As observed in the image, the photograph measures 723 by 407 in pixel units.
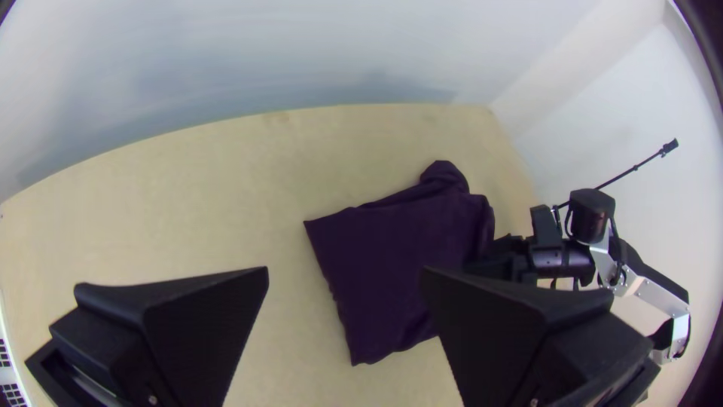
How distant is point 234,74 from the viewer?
391 mm

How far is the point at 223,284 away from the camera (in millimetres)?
70

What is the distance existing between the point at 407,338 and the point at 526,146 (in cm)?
144.9

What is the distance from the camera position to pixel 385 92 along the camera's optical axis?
0.616 meters

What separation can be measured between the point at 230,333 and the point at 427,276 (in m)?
0.078

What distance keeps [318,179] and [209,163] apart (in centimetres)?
15.1

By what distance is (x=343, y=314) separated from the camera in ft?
0.948

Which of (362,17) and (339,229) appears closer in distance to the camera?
(339,229)

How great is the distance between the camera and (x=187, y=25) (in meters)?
0.254

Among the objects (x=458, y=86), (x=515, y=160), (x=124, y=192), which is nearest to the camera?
(x=124, y=192)

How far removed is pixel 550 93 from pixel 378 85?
949 mm

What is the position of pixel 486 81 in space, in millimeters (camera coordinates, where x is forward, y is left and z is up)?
(702, -480, 426)

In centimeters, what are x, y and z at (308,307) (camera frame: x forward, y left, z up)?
(29.1, 4.1, -11.7)

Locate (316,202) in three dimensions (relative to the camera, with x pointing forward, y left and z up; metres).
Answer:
(0.343, 0.035, 0.008)

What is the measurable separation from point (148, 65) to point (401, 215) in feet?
1.491

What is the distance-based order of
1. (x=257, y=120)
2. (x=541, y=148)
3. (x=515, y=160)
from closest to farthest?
(x=257, y=120)
(x=515, y=160)
(x=541, y=148)

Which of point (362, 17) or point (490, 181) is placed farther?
point (490, 181)

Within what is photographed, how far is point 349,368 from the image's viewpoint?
0.278 meters

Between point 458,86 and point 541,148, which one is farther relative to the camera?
point 541,148

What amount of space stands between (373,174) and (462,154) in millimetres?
230

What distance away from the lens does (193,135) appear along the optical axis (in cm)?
31.3

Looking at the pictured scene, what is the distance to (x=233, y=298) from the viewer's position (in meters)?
0.076

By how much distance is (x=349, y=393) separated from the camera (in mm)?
265
